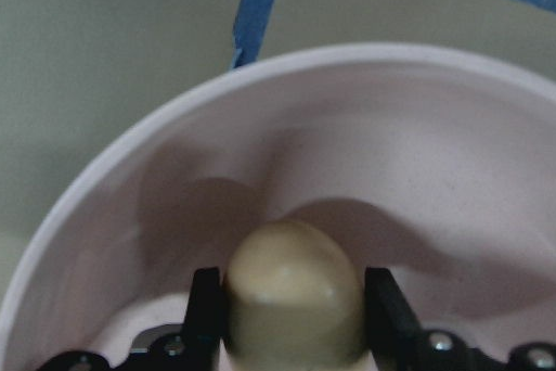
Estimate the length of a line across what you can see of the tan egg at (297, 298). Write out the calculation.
Real span ≈ 3.6 cm
Opposite edges: (229, 300), (362, 298)
Apparent span = √((362 − 229)² + (300 − 298)²) = 133 px
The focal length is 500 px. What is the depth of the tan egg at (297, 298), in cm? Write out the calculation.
Depth = focal length × real span / apparent span = 500 × 3.6 / 133 = 13.5 cm
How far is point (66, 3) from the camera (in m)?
0.15
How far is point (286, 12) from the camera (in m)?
0.15
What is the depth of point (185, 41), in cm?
15.5
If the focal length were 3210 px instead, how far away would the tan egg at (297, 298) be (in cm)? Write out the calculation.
Depth = focal length × real span / apparent span = 3210 × 3.6 / 133 = 86.9 cm
